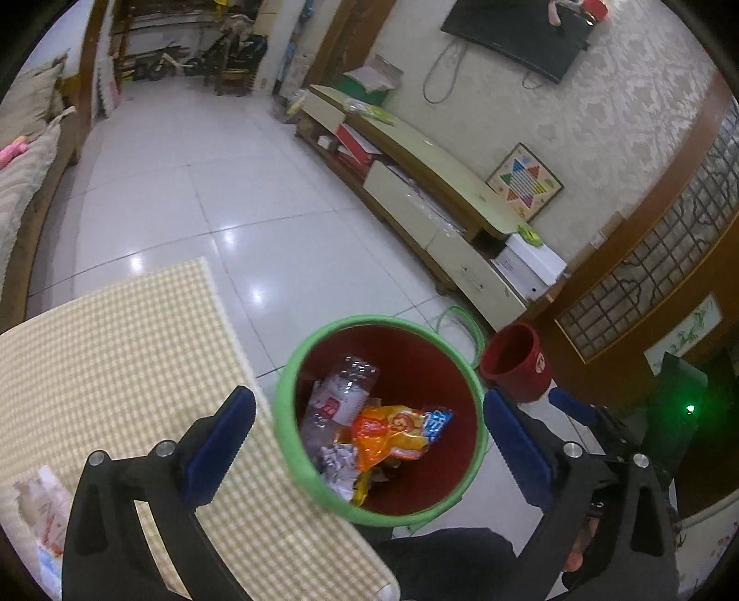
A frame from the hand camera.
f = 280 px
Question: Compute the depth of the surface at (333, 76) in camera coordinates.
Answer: Around 161.3 cm.

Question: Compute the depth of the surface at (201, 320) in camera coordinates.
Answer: Around 27.3 cm.

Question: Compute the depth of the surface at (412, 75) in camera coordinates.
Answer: Around 125.3 cm.

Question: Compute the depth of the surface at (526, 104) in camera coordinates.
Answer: Around 91.4 cm.

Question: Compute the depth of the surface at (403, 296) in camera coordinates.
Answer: Around 109.5 cm.

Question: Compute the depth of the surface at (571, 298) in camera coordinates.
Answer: Around 105.0 cm.

